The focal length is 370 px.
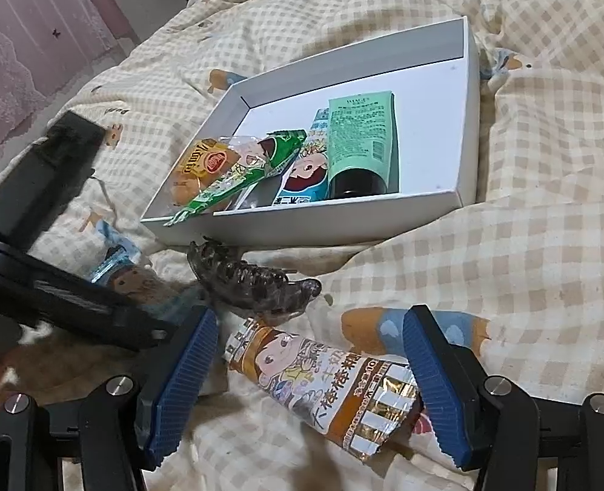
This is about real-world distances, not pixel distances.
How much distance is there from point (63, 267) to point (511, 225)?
0.316 metres

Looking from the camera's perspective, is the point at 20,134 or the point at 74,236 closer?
the point at 74,236

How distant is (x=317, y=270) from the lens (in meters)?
0.225

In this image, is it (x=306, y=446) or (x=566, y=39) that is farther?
(x=566, y=39)

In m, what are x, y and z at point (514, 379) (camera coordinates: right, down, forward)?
(0.063, 0.041, 0.094)

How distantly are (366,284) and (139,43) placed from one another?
1.947 meters

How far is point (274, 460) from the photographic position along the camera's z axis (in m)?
0.147

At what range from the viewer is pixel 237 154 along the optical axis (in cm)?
31.5

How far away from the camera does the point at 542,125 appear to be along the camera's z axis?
0.183 meters

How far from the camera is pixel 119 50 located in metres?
1.485

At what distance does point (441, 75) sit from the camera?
0.267 metres

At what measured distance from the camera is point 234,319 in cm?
23.2

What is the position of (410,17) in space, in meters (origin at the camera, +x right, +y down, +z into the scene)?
(0.105, -0.218, 0.302)

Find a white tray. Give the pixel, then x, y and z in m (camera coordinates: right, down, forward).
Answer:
(470, 116), at (0.096, -0.072, 0.188)

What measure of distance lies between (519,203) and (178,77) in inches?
17.70

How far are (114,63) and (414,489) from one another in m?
1.931

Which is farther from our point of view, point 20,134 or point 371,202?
point 20,134

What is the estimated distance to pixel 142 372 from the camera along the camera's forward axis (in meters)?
0.083

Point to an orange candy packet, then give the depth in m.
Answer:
(325, 377), 0.148 m
